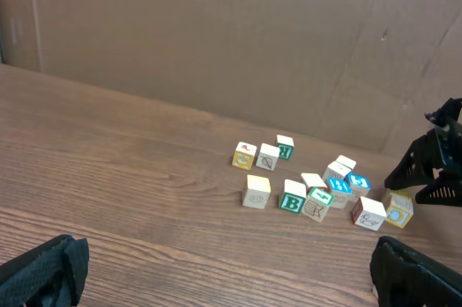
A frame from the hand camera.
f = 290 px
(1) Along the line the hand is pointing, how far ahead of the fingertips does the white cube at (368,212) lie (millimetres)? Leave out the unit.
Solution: 235
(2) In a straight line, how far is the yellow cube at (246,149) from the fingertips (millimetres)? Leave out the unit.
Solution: 362
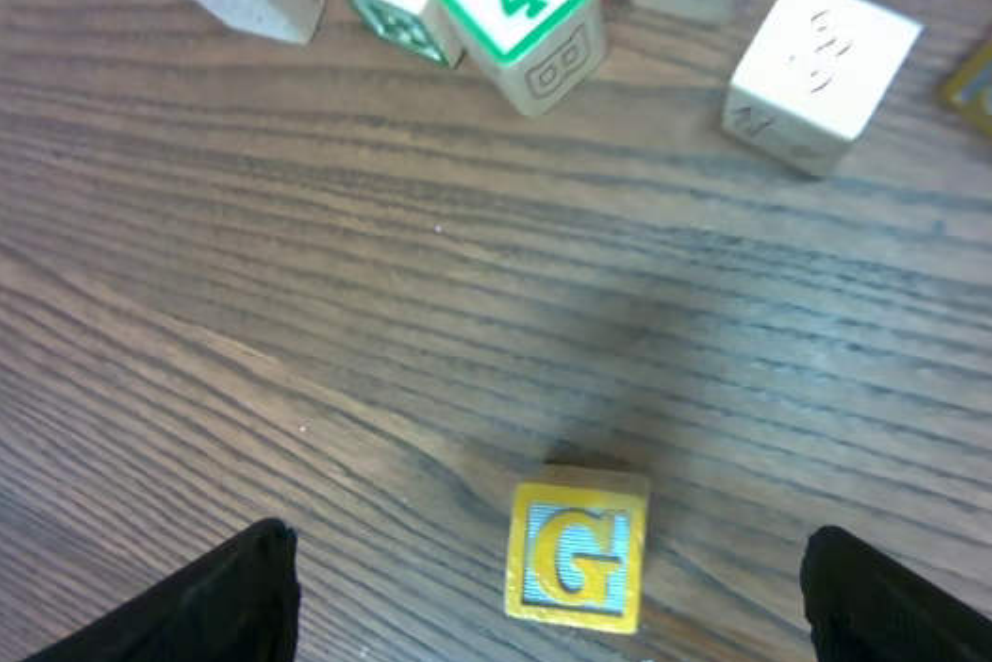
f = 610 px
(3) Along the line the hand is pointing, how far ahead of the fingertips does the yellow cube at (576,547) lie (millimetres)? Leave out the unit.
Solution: 30
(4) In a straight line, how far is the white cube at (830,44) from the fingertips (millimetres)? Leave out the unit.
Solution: 122
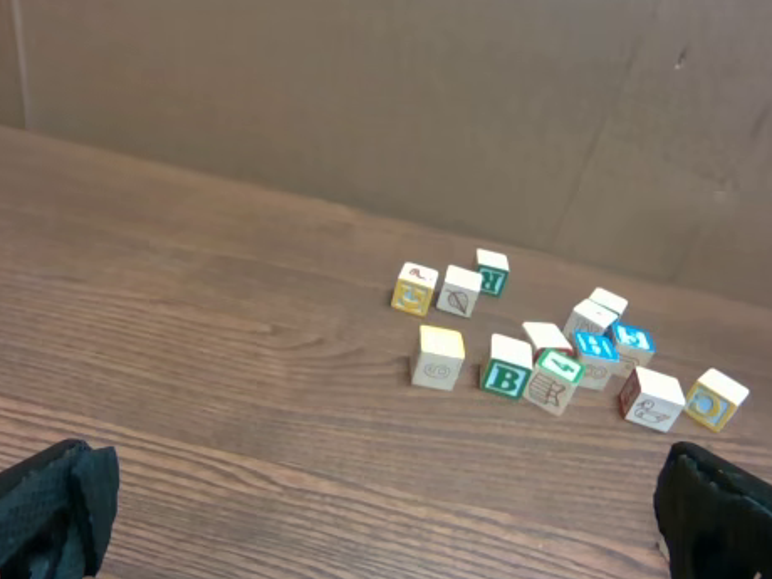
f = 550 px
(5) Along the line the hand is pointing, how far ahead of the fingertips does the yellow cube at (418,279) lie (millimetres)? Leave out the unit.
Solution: 334
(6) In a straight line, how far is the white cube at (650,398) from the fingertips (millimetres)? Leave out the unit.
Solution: 351
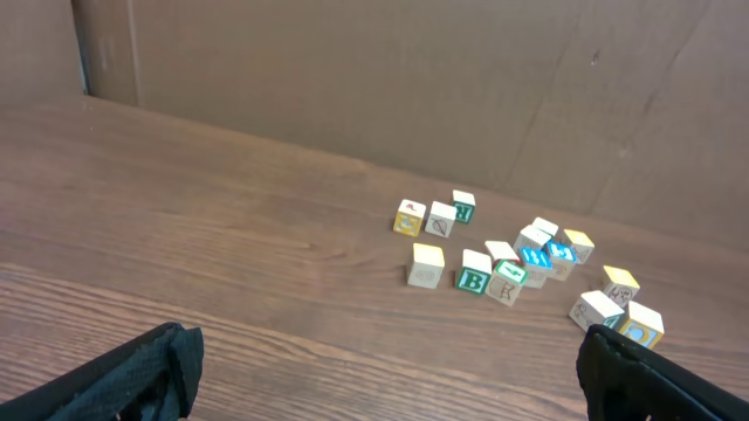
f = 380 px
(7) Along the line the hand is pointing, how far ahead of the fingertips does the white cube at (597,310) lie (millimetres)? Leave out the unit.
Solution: 212
